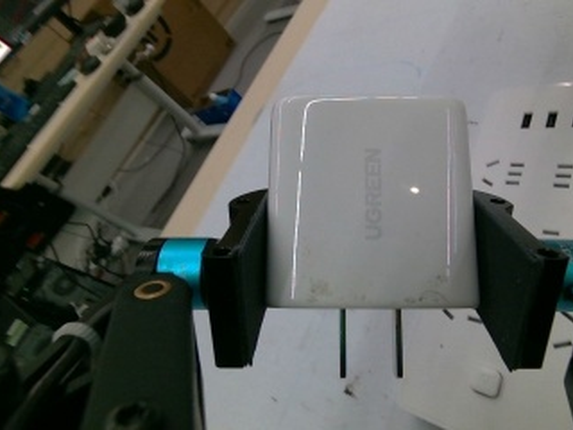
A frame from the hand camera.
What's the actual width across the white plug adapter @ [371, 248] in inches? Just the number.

1.8

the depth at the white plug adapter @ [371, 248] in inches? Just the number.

3.2

